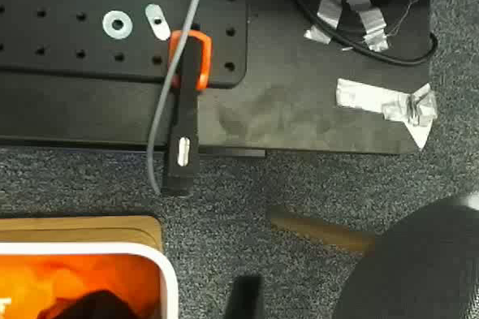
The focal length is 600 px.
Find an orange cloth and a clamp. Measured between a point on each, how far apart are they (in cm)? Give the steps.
Orange cloth: pixel (15, 290), depth ≈ 41.1 cm
Clamp: pixel (196, 60), depth ≈ 41.5 cm
Difference across the image ≈ 20.2 cm
Depth difference = 41.5 - 41.1 = 0.4 cm
Total distance = √(difference across the image² + depth difference²) = √(20.2² + 0.4²) = 20.2 cm
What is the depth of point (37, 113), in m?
0.409
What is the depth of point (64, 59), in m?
0.405
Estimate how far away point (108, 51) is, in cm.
41.2
